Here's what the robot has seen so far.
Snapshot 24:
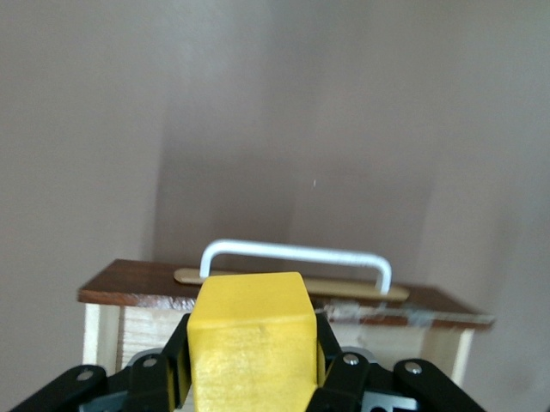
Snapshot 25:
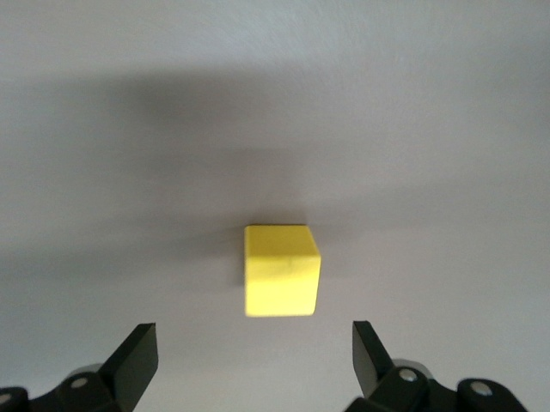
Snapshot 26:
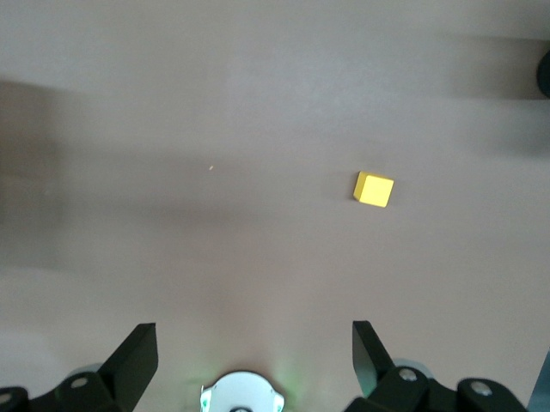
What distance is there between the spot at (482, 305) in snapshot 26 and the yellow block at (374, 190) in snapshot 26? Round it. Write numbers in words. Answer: thirty-eight centimetres
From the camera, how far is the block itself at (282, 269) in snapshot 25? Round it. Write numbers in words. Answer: twenty-one centimetres
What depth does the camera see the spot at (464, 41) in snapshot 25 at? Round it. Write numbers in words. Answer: twenty-one centimetres
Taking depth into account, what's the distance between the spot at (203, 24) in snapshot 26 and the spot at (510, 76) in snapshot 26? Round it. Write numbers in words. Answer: fifty-four centimetres
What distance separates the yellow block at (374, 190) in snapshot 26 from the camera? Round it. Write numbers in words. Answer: fifty-eight centimetres
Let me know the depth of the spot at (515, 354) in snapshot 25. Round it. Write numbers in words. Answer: thirty-four centimetres
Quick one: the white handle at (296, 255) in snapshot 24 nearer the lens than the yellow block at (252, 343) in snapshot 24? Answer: no
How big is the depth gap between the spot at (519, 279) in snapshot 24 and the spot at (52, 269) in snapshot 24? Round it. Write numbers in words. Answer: ten centimetres
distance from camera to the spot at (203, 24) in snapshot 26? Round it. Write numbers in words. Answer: fifty-five centimetres
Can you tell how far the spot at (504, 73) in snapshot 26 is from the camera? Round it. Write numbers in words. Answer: fifty-eight centimetres
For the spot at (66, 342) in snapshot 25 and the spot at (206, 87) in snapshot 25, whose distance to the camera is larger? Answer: the spot at (66, 342) in snapshot 25
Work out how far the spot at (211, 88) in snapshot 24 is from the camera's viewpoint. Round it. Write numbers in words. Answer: thirty-eight centimetres
